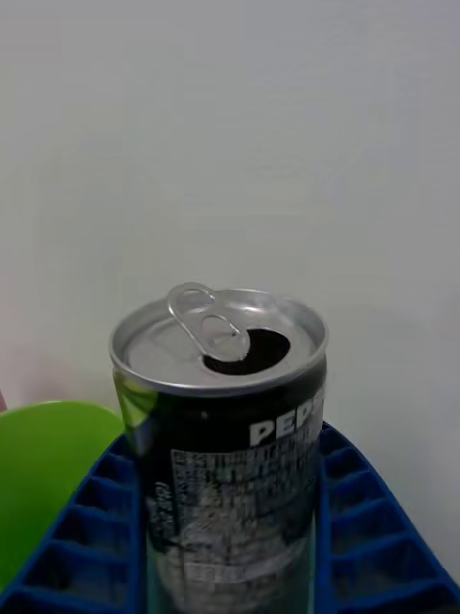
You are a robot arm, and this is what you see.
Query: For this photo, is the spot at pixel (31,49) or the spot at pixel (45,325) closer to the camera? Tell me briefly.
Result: The spot at pixel (31,49) is nearer the lens.
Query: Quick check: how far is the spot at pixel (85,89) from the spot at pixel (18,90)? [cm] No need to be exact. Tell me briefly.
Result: Looks like 7 cm.
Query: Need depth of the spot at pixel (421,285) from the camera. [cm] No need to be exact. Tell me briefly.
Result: Close to 24 cm.
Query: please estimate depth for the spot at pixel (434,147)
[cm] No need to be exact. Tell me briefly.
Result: 22 cm.
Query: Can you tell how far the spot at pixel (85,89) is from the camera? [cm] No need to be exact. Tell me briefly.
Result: Close to 29 cm.
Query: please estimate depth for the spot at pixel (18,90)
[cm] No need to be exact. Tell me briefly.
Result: 31 cm or so.
